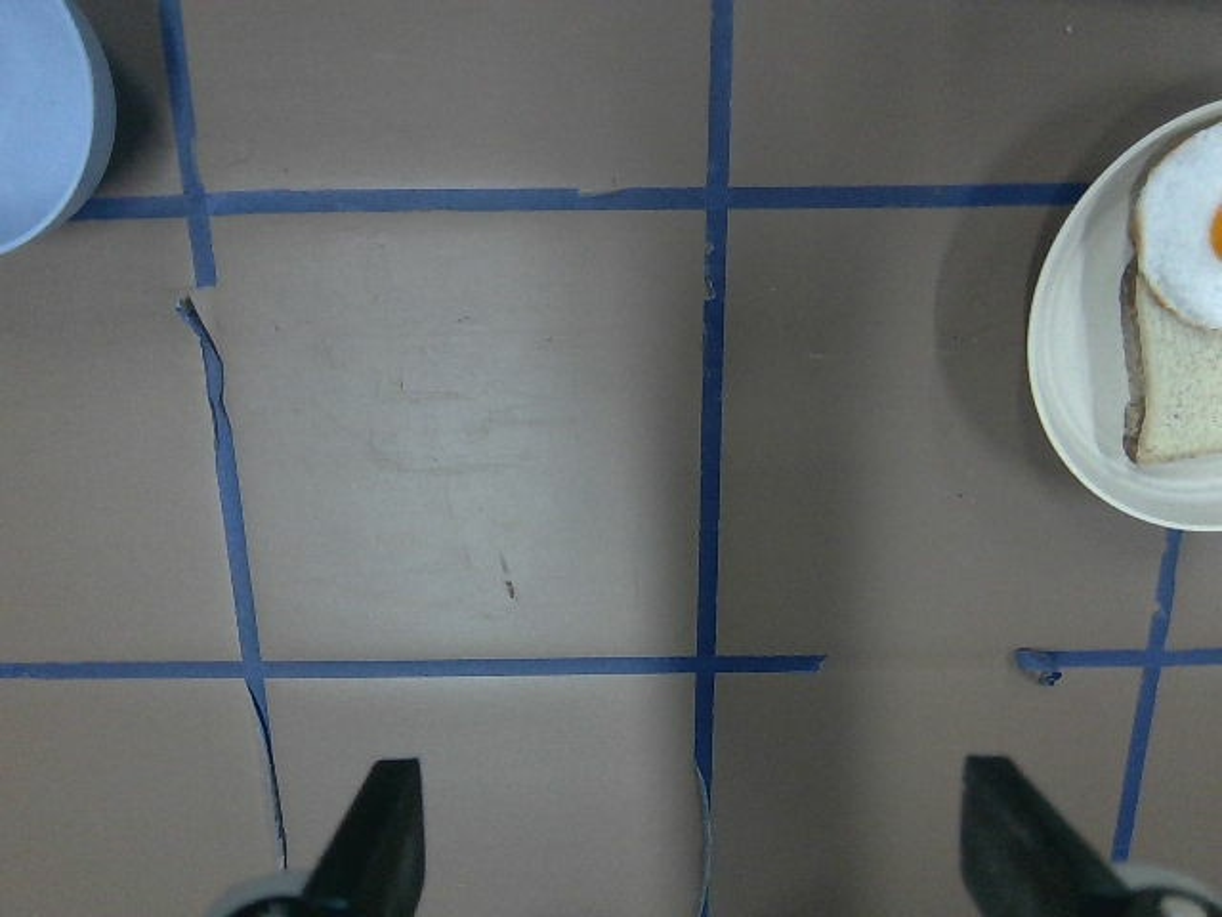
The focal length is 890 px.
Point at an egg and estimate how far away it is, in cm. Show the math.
Position in the image: (1177, 211)
Edges: (1178, 146), (1178, 312)
Size in pixels = 312 − 146 = 166 px
Physical size ≈ 7.1 cm
Distance from the camera = focal length × physical size / size in pixels = 890 × 7.1 / 166 = 38.1 cm
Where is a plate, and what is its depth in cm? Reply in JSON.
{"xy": [1075, 342], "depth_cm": 41.5}
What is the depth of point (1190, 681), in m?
0.475
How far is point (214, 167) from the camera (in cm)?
40.1
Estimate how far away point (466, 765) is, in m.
0.485
